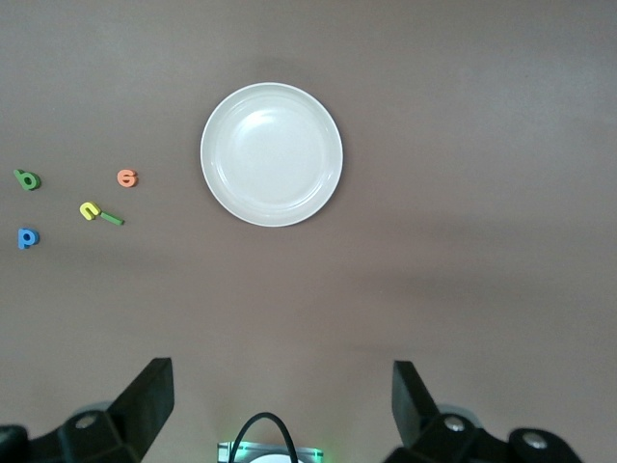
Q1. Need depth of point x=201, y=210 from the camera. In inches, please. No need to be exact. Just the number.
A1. 22

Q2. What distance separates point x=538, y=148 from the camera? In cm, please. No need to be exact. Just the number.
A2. 54

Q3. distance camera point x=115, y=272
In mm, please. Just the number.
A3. 594

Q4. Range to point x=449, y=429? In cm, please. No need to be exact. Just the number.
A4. 10

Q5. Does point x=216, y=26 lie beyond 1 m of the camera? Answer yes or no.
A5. No

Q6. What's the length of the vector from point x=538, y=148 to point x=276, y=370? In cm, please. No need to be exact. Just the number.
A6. 54

